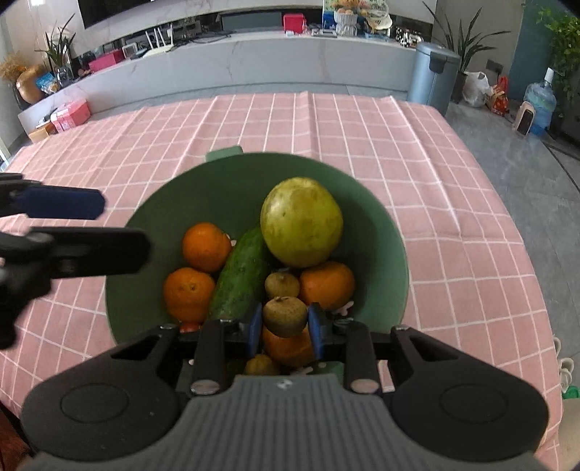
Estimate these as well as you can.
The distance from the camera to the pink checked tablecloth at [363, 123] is 38.7 centimetres.
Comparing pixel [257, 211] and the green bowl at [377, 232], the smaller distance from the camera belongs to the green bowl at [377, 232].
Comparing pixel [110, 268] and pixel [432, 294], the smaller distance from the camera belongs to pixel [110, 268].
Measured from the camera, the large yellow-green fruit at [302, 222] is 17.8 centimetres away.
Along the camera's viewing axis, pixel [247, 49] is 125.0 centimetres out.
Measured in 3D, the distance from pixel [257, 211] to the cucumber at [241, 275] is 7.3 centimetres.
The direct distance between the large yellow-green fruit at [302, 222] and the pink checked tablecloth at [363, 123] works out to 29.6 centimetres.
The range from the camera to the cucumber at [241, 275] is 19.4 centimetres.
